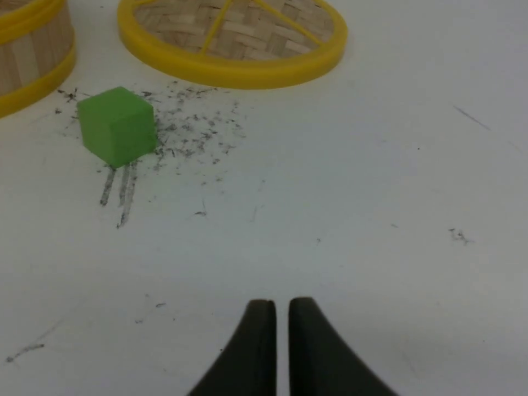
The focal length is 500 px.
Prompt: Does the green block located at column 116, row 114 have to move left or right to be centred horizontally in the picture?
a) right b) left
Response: a

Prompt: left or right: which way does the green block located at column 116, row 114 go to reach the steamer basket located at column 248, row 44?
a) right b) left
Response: a

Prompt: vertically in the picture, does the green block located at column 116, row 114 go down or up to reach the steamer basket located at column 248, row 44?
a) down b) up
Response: b

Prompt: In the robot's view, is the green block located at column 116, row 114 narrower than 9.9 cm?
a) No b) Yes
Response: b

